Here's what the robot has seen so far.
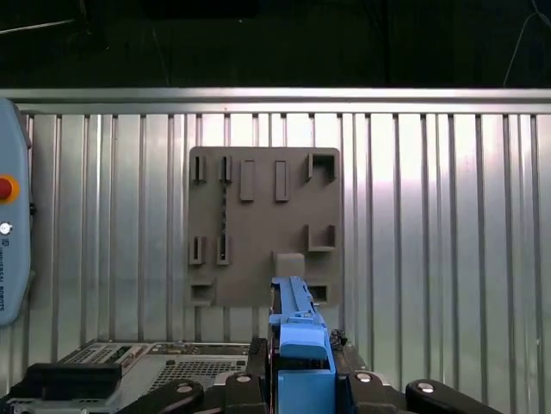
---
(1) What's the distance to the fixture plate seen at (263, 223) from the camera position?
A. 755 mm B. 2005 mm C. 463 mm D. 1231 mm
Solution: C
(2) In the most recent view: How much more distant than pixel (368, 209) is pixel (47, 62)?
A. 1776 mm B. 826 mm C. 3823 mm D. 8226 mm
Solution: B
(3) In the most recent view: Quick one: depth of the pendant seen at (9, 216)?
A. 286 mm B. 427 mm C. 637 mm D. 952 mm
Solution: B
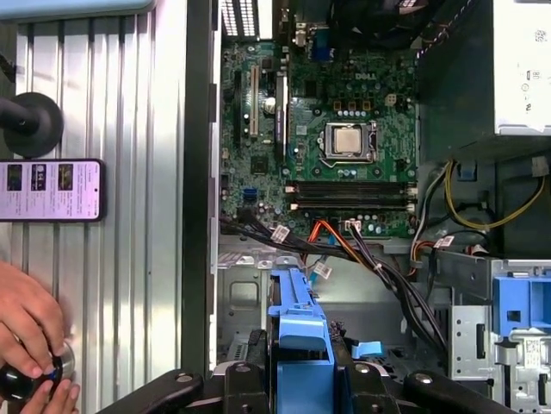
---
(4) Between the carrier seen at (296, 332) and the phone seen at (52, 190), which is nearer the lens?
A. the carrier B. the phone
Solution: A
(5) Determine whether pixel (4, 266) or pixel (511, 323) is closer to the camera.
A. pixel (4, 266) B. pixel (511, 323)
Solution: B
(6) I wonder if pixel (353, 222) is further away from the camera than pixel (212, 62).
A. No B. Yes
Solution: B
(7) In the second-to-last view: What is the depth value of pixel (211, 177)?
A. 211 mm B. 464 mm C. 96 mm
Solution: B
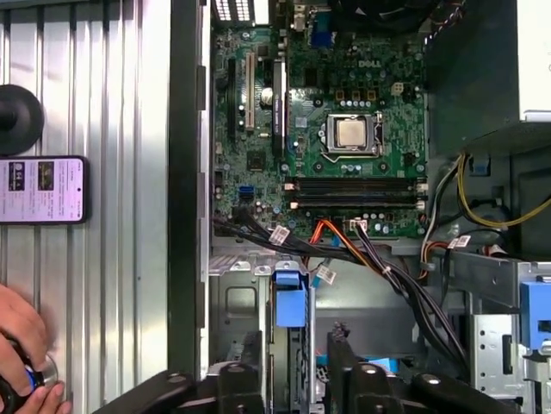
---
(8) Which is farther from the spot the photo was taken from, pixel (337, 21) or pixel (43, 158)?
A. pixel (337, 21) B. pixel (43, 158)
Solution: B
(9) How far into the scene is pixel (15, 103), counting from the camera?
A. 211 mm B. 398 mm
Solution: B
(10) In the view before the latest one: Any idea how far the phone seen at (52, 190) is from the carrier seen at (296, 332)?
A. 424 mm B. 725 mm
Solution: A
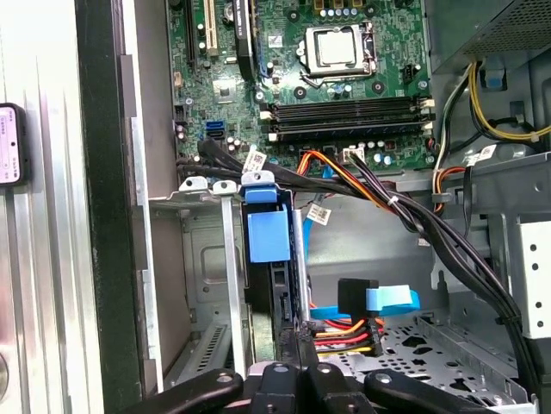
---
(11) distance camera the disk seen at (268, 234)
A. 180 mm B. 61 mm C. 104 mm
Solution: A
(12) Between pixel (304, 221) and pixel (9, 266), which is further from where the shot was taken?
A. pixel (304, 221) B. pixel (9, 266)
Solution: B
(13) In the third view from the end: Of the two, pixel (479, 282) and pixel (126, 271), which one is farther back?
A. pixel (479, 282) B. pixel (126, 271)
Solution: B
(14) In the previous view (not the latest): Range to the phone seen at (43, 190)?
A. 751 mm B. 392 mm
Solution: B
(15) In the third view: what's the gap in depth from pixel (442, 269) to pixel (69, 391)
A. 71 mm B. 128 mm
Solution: A
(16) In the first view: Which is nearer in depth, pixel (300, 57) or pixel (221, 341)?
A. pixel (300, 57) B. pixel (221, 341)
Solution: B
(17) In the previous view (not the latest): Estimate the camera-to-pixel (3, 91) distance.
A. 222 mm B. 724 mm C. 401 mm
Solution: C
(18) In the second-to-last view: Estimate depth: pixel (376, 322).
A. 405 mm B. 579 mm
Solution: A
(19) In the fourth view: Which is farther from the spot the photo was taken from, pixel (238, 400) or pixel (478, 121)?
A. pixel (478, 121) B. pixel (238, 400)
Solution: A
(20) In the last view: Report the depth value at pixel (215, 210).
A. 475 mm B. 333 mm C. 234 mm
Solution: B
